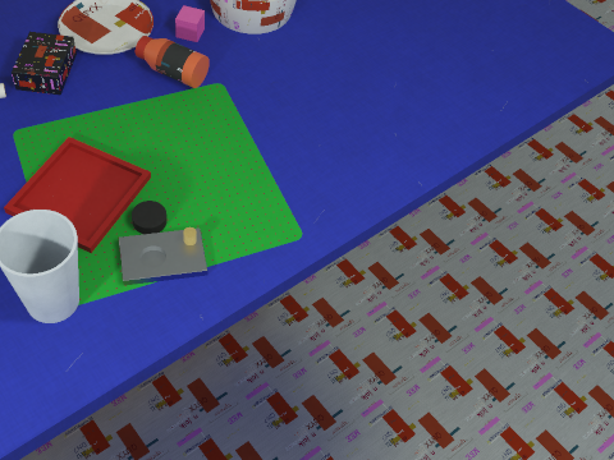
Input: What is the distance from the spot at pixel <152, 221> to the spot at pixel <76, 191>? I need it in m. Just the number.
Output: 0.11
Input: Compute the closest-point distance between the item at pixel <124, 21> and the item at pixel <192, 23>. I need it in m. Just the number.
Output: 0.03
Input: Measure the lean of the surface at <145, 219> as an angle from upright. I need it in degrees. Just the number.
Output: 89
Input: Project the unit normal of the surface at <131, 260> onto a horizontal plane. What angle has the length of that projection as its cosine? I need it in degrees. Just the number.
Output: 90
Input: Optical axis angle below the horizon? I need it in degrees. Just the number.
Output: 53
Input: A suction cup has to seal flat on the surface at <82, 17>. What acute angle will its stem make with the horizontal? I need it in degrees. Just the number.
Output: 88
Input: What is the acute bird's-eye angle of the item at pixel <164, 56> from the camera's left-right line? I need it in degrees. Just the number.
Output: 28
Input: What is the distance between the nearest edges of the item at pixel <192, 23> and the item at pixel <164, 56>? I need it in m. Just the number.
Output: 0.04
